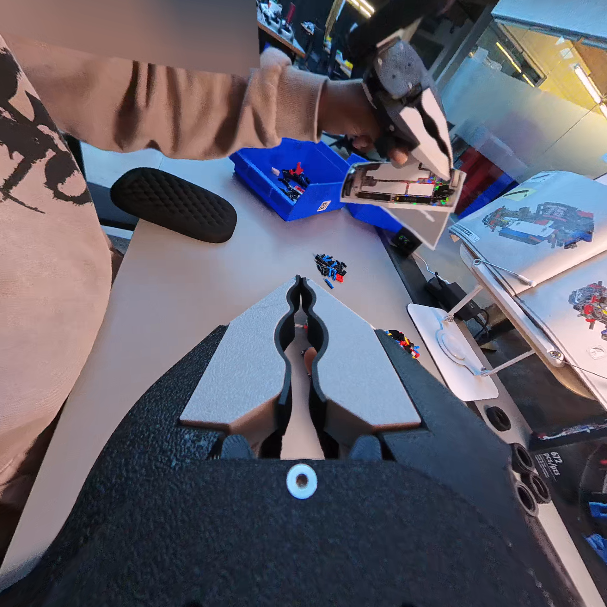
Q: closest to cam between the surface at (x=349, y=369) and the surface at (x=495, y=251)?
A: The surface at (x=349, y=369).
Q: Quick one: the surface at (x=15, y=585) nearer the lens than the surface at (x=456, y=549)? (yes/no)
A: No.
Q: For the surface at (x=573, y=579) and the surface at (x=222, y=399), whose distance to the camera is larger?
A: The surface at (x=573, y=579).
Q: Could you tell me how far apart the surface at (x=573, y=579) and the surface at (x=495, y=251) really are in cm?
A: 48.8 cm.
